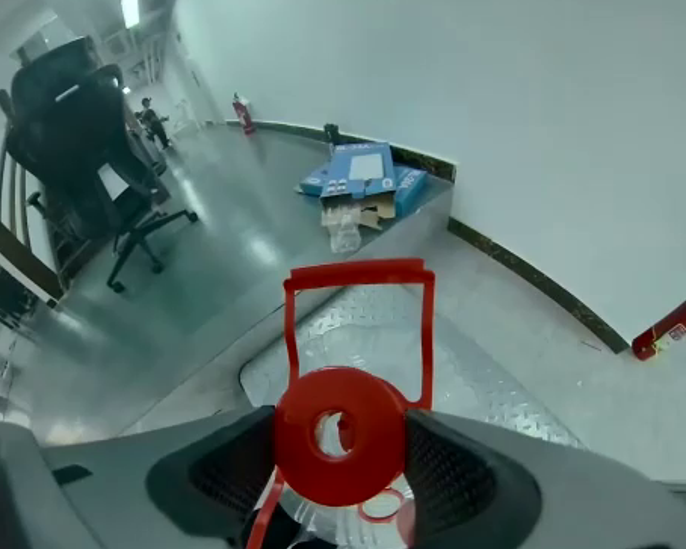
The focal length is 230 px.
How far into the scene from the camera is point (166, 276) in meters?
0.984

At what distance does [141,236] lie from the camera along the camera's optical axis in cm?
106.9

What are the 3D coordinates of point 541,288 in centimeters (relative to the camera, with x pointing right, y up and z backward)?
(90.5, -4.3, -84.3)

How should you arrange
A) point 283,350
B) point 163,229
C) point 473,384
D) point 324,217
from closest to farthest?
1. point 473,384
2. point 283,350
3. point 324,217
4. point 163,229

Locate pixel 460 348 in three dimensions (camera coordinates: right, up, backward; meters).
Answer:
(0.358, -0.221, -0.624)

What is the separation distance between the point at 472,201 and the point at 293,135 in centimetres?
163.3

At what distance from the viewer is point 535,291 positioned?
0.856 meters

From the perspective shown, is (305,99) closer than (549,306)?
No

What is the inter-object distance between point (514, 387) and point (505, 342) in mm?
279

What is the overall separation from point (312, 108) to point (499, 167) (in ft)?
4.316

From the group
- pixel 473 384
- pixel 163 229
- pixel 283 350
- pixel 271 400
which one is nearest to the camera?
pixel 473 384

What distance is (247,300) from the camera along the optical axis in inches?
30.37

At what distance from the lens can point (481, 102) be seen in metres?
0.657

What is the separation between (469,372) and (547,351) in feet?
1.485

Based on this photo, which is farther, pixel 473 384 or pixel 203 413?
pixel 203 413

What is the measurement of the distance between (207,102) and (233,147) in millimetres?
2348

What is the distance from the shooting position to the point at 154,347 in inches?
28.62

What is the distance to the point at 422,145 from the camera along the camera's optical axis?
3.285 feet

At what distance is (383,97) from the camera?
38.75 inches

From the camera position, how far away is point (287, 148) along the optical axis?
1.661 meters

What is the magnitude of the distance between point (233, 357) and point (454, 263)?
101.7 cm

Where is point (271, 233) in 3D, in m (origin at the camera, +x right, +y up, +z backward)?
(-0.317, 0.184, -0.990)

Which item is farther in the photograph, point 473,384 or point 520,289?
point 520,289
